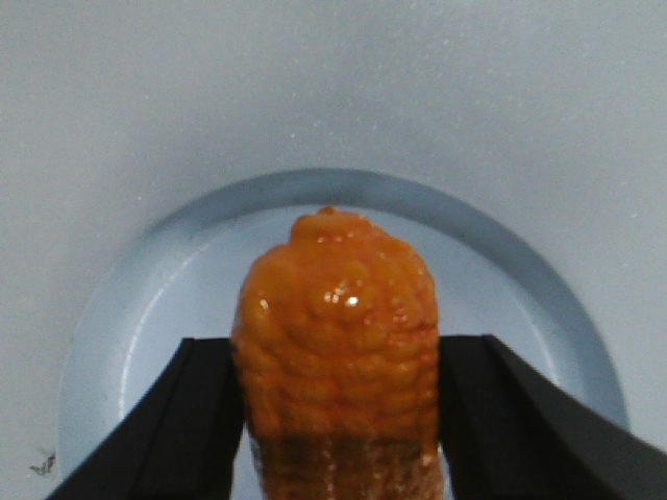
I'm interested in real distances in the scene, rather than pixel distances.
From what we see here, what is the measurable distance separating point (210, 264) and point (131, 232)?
0.105 feet

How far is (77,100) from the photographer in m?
0.188

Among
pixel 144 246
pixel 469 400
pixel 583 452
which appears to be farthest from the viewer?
pixel 144 246

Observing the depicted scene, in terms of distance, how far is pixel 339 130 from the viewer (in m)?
0.179

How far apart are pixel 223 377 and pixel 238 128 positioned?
105 mm

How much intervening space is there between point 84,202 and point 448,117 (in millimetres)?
134

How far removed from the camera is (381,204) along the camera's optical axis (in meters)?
0.176

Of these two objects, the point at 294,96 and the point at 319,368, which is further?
the point at 294,96

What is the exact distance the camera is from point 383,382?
0.326 feet

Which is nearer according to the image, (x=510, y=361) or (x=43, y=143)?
(x=510, y=361)

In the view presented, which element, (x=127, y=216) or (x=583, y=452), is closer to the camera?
(x=583, y=452)

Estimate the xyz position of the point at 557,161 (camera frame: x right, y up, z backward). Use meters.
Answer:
(0.076, 0.025, -0.173)

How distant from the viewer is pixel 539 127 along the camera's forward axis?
172mm

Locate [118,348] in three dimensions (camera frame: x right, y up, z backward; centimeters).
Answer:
(-7.5, -3.9, -18.4)

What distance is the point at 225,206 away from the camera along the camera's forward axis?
6.80 inches

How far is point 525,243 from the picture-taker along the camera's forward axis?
16.3 cm

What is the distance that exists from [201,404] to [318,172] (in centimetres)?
9.7

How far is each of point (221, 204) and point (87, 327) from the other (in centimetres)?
6.1

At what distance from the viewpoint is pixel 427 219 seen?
173mm

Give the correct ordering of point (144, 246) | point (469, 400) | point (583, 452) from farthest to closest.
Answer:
point (144, 246), point (469, 400), point (583, 452)

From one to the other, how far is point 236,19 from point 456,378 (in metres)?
0.143

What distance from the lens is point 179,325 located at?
186 mm

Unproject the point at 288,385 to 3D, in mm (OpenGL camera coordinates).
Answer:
(-8, -29, -100)
